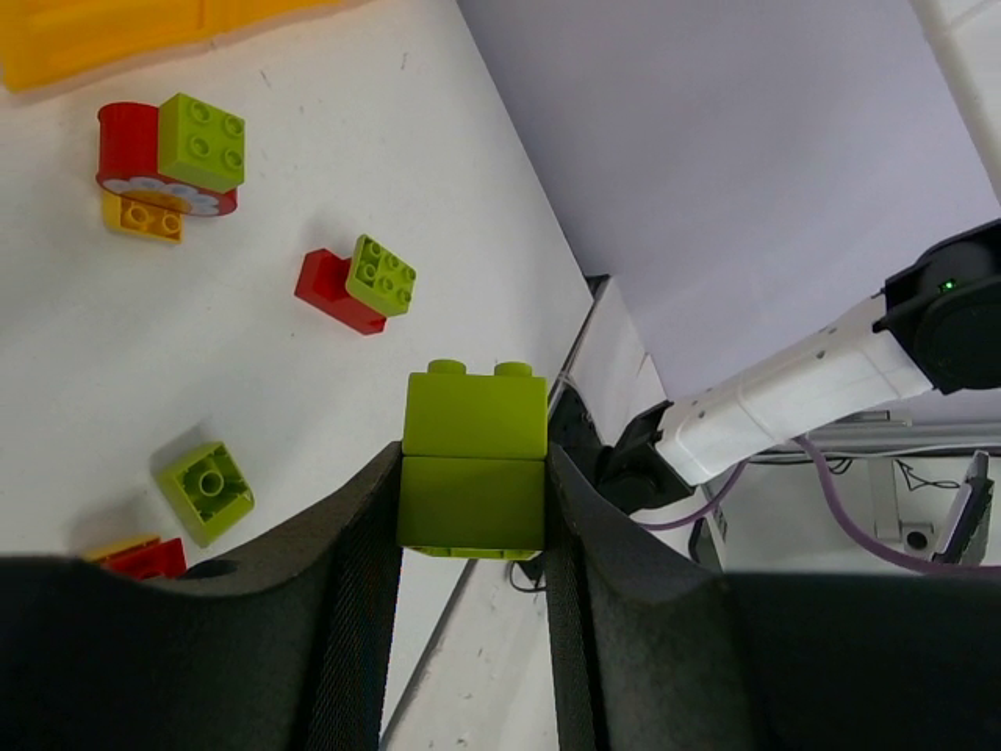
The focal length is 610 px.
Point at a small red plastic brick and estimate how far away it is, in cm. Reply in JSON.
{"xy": [321, 288], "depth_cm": 38.9}
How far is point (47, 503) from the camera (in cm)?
27.4
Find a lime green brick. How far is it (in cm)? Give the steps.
Location: (204, 144)
Edges: (199, 187), (204, 103)
Size in the image = √((204 - 199)² + (187 - 103)²) = 84 px
Actual size ≈ 3.7 cm
Depth = focal length × actual size / size in the image = 610 × 3.7 / 84 = 26.9 cm
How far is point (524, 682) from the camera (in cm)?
55.6
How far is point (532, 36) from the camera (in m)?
0.60
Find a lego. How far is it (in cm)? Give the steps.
Location: (380, 280)
Edges: (353, 261), (410, 299)
Size in the image = √((410 - 353)² + (299 - 261)²) = 69 px
Actual size ≈ 4.5 cm
Depth = focal length × actual size / size in the image = 610 × 4.5 / 69 = 39.8 cm
